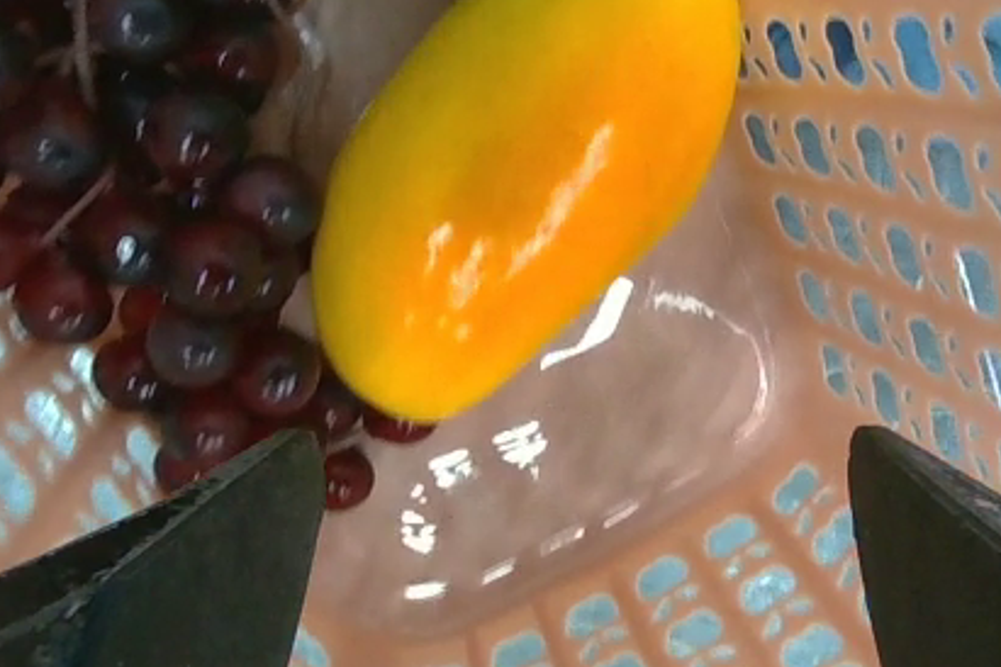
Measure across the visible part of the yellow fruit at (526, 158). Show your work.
Real size ≈ 6.1 cm
Opposite edges: (417, 49), (632, 264)
Size in the image = √((632 − 417)² + (264 − 49)²) = 304 px
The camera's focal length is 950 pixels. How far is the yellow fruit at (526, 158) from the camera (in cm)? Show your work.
Depth = focal length × real size ÷ size in the image = 950 × 6.1 ÷ 304 = 19.1 cm
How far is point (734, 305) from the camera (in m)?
0.26
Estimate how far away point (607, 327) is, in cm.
25.6
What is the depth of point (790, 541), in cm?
25.0
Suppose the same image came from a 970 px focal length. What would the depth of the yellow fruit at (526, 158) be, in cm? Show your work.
Depth = focal length × real size ÷ size in the image = 970 × 6.1 ÷ 304 = 19.5 cm
